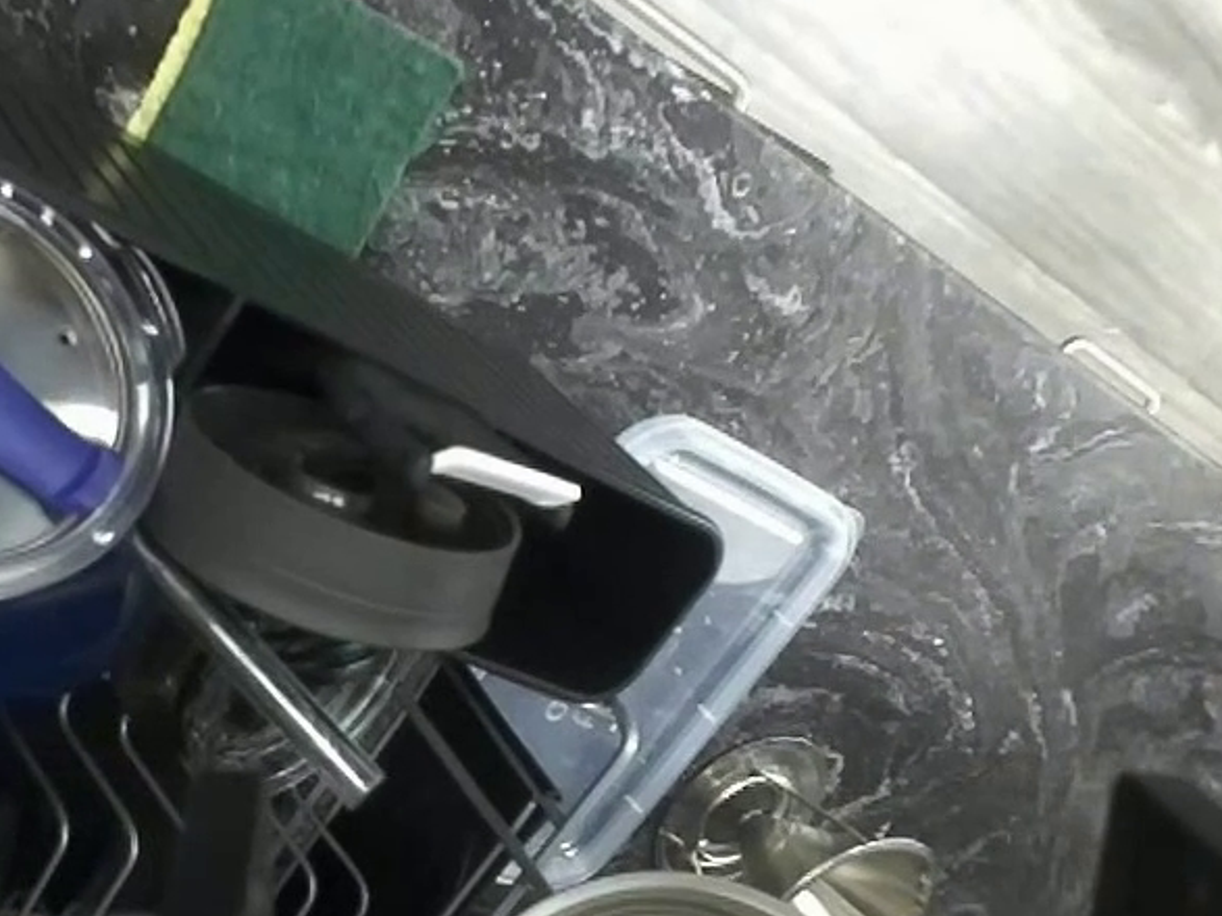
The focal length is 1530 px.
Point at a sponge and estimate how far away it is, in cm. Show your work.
Position in the image: (296, 96)
Edges: (175, 27), (412, 158)
Size in pixels = sqrt((412 - 175)^2 + (158 - 27)^2) = 271 px
Actual size ≈ 8.1 cm
Distance from the camera = focal length * actual size / size in pixels = 1530 * 8.1 / 271 = 45.7 cm
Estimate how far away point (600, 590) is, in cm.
41.0
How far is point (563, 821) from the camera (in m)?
0.45
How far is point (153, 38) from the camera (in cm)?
43.6
